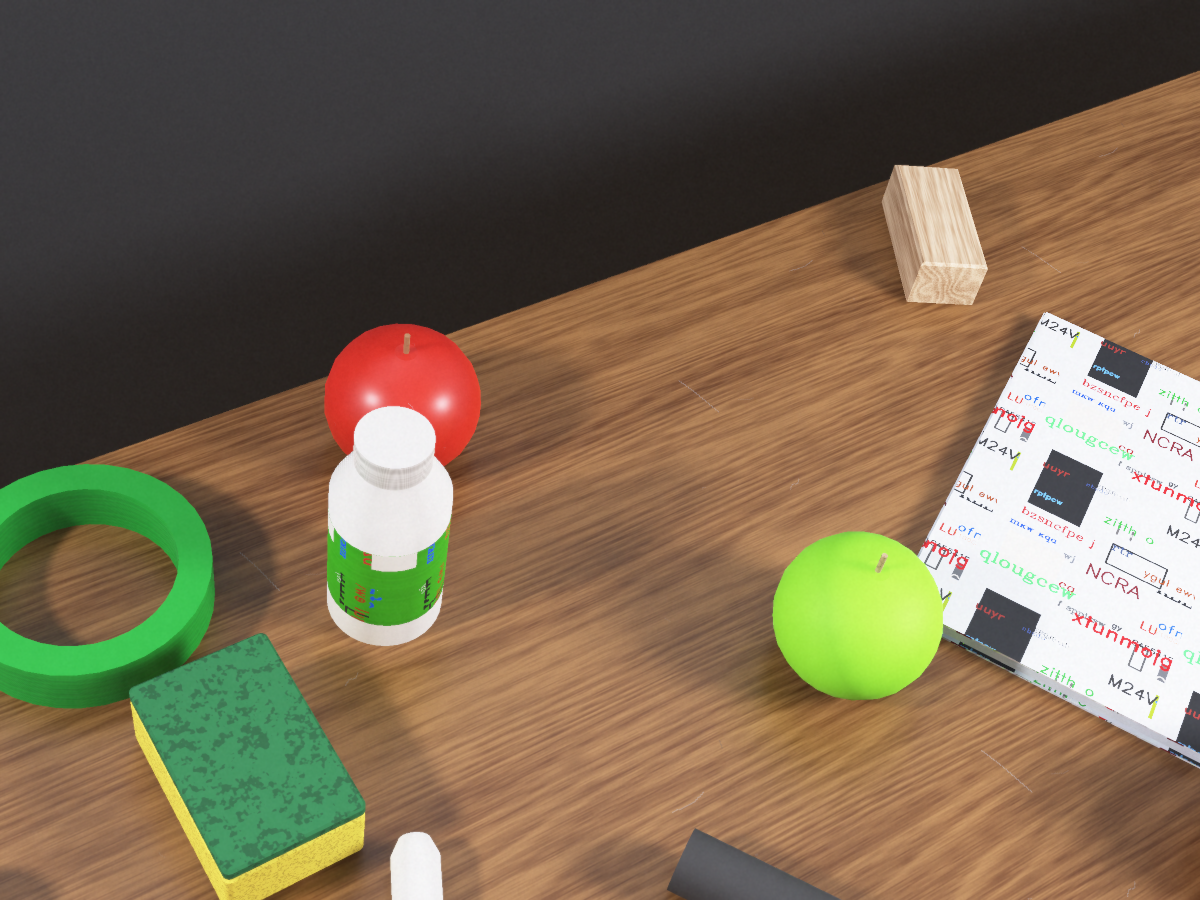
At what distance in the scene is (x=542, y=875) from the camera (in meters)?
0.622

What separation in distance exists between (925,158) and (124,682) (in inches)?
39.78

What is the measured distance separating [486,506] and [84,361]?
449 mm

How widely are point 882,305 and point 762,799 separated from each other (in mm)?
297

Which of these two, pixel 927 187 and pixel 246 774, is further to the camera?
pixel 927 187

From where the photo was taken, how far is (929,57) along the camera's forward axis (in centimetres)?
134.9

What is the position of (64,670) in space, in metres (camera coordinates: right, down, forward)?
(-0.202, 0.083, 0.623)

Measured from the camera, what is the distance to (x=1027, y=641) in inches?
28.02

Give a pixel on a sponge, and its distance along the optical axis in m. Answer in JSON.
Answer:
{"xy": [248, 770], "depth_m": 0.595}

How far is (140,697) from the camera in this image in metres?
0.608

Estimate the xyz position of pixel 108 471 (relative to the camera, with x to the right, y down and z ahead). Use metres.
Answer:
(-0.204, 0.009, 0.684)

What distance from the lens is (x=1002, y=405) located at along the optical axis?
80.0 cm

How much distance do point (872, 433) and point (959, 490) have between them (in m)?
0.052

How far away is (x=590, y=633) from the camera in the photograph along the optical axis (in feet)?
2.279

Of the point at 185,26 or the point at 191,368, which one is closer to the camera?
the point at 185,26

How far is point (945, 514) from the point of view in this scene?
0.751m

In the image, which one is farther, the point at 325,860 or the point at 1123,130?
the point at 1123,130

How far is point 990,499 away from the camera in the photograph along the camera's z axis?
2.496ft
